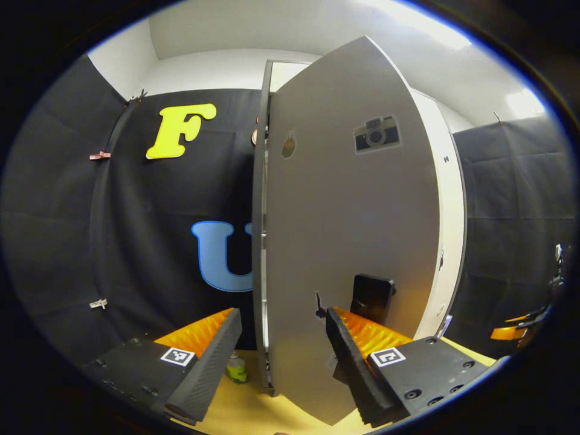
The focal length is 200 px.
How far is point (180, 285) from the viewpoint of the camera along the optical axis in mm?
607

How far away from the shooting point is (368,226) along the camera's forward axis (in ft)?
0.527

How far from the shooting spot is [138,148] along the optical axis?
58.6 cm

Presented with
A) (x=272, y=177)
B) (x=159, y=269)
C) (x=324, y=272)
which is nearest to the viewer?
(x=324, y=272)

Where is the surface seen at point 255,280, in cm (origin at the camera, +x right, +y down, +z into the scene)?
(-5.8, 12.1, 30.9)

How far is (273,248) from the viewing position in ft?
0.965

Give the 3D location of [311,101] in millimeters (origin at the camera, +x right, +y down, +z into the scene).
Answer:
(32, -185, 225)

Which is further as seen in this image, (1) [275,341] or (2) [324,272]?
(1) [275,341]

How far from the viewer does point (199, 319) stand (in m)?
0.613

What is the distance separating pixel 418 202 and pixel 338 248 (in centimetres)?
9.7

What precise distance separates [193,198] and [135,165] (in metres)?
0.343

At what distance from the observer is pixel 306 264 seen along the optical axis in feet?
0.753

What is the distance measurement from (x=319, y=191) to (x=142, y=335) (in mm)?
1038

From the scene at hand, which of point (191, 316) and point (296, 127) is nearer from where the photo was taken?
point (296, 127)

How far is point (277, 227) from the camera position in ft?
0.941

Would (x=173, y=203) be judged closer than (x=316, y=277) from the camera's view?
No

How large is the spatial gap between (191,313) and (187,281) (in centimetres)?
16.1

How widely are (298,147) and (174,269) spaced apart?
0.656 m

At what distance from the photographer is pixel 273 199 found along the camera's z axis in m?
0.298

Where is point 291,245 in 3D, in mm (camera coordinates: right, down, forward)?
(2, 43, 256)

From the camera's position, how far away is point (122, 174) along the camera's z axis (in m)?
0.563

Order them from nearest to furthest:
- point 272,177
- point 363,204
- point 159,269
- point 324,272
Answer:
point 363,204 → point 324,272 → point 272,177 → point 159,269

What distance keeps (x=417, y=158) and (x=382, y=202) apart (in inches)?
2.06
